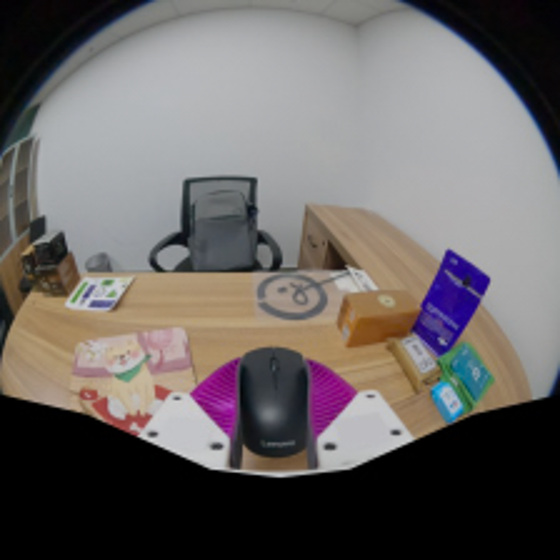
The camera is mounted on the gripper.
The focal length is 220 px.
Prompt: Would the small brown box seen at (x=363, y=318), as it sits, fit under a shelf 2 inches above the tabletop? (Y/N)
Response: N

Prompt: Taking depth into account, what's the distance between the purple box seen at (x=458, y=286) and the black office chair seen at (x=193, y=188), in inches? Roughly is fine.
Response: 48 inches

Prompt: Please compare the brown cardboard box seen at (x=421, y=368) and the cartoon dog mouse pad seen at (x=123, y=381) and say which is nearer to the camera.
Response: the cartoon dog mouse pad

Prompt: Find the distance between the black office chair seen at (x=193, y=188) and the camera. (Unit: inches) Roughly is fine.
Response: 42 inches

